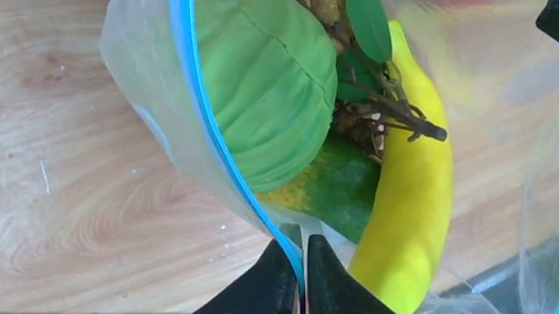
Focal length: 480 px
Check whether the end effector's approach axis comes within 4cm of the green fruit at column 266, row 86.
Yes.
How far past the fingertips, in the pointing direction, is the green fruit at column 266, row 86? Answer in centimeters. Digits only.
5.7
